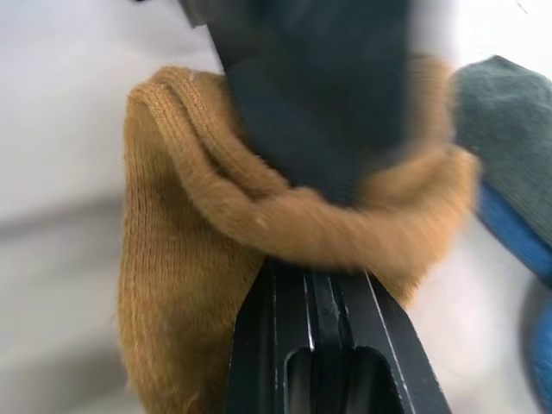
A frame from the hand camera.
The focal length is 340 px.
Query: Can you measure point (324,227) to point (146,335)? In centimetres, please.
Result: 4.5 cm.
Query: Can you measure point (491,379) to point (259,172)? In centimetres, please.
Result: 10.1 cm.
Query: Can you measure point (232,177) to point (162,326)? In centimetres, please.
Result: 3.6 cm.
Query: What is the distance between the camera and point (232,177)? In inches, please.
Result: 3.0 in.
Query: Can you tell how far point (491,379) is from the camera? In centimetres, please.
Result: 10.7 cm.
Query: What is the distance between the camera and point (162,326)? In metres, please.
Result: 0.075 m.
